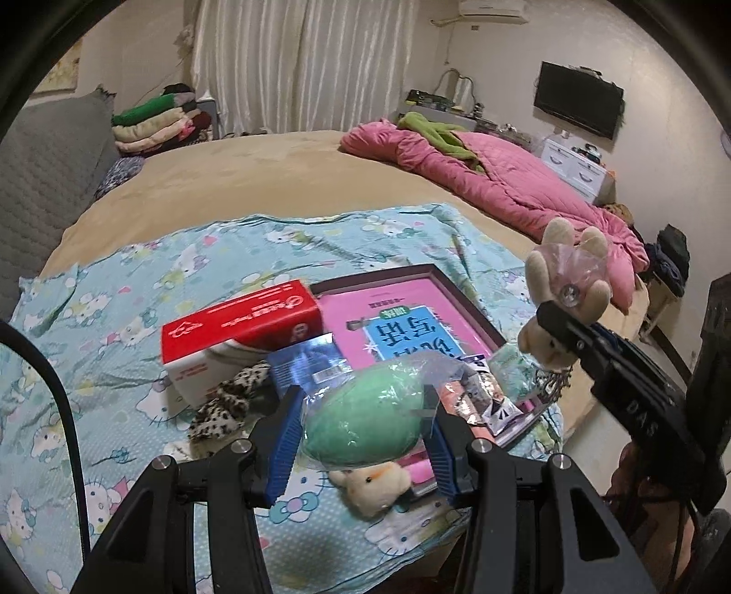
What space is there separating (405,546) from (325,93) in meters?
3.164

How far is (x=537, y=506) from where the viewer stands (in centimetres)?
5.8

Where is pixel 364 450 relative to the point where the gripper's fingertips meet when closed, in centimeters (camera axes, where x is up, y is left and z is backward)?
(-1.4, -0.1, 3.4)

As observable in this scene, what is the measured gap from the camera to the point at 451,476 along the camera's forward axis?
68 millimetres

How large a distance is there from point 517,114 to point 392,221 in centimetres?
241.7

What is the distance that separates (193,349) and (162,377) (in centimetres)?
11.8

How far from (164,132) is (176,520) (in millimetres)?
1939

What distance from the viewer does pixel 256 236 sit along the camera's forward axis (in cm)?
52.8

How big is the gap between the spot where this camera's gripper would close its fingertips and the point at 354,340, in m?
0.233

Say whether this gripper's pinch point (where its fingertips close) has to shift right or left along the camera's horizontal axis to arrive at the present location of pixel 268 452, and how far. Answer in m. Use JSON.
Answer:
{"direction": "left", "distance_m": 0.029}

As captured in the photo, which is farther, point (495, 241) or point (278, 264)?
point (495, 241)

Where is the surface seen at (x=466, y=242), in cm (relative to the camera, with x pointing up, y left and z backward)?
(17.3, -23.5, -58.8)

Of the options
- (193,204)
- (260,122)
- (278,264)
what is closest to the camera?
(278,264)

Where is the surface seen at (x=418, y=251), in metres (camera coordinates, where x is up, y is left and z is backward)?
(0.138, -0.113, -0.553)

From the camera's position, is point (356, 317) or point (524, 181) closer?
point (356, 317)

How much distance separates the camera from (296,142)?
1209 millimetres

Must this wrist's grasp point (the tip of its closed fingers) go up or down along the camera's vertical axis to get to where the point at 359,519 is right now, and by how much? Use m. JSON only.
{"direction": "down", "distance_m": 0.151}

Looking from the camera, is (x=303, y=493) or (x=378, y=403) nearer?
(x=378, y=403)

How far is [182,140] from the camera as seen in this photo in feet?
3.969

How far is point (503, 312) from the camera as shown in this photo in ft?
1.458

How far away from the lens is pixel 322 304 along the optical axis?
391 mm

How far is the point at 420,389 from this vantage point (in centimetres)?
10.7

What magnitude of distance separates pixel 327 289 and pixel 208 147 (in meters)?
1.361

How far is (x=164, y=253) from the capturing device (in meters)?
0.455

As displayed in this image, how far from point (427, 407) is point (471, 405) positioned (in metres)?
0.208

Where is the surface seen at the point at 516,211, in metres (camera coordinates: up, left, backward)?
(0.322, -0.456, -0.700)

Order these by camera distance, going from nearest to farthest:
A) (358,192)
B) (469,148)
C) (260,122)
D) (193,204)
(193,204) → (358,192) → (469,148) → (260,122)
